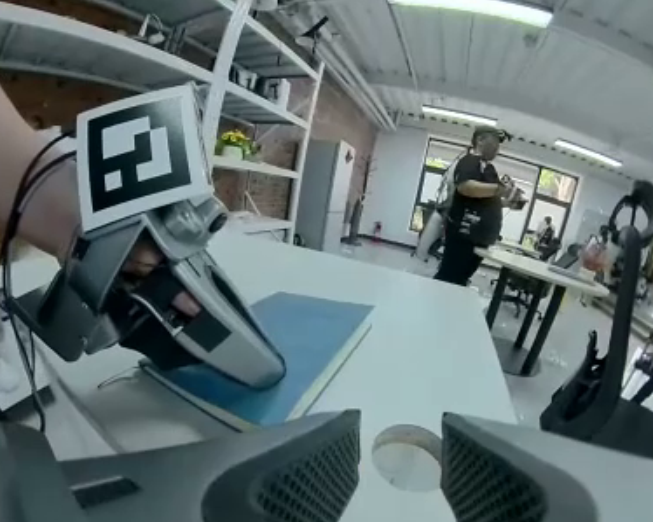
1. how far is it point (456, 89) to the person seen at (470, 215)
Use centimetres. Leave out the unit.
271.0
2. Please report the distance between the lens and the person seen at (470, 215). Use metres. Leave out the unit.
1.632
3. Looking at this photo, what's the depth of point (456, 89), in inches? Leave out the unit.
122.5
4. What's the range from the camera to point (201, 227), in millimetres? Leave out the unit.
178
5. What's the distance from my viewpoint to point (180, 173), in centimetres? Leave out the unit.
14.1
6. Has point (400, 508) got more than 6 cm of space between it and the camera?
yep
